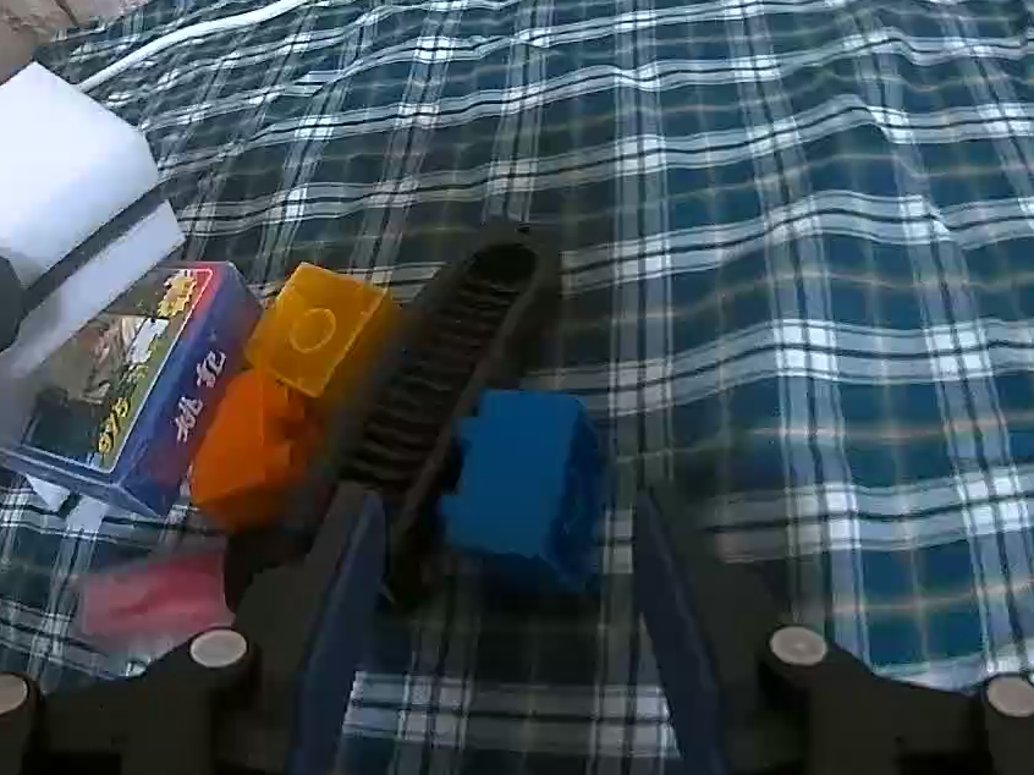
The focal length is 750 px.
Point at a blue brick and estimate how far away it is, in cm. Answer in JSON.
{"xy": [527, 488], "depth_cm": 13.0}
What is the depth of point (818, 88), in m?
0.21
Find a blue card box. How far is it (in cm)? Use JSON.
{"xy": [154, 384], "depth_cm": 14.7}
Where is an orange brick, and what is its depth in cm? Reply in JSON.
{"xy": [258, 433], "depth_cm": 15.7}
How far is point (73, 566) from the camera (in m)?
0.18
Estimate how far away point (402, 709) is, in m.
0.14
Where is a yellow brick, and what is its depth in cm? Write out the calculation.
Position in the image: (325, 323)
Edge pixels: (278, 383), (359, 278)
Span in the image = sqrt((359 - 278)^2 + (383 - 278)^2) = 133 px
Real span ≈ 3.3 cm
Depth = focal length * real span / span in the image = 750 * 3.3 / 133 = 18.6 cm
